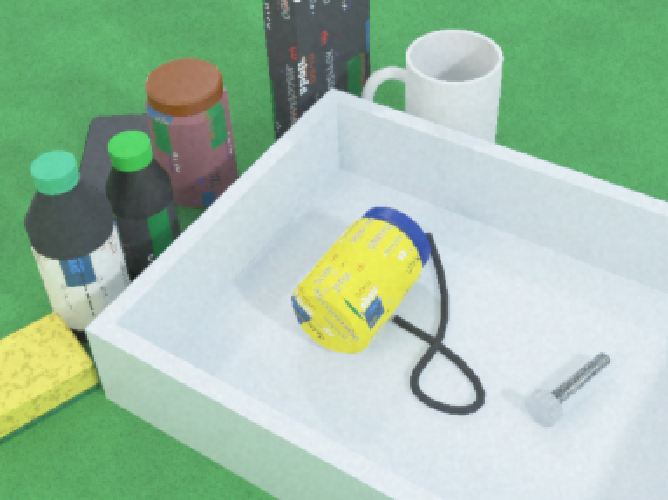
camera to the surface at (522,349) distance pls
Report lengths in meters. A rough figure will do. Just the number.
0.71
Guess how far the jar at (192,129) is from the lens. Report lengths in meters. A rough figure will do. Just the number.
0.76
What is the distance between the camera and the sponge at (18,382) in meters? A rough figure will do. Just the number.
0.67
is the bottle at (140,201) closer than 1 m to the camera
yes
Is the separation between the surface at (325,283) and the camera under 0.5 m?
no
How far back from the lens is the surface at (431,211) in meters? A rough figure will do. Just the number.
0.81
I'm checking: the surface at (98,148) further than 0.5 m from the camera?
yes
